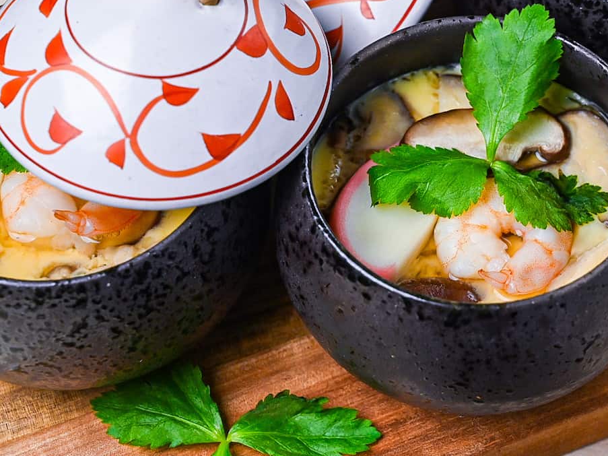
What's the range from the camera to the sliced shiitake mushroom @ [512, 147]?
14.2 inches
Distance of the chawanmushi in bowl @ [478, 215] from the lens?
13.5 inches
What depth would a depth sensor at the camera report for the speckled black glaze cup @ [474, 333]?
12.5 inches
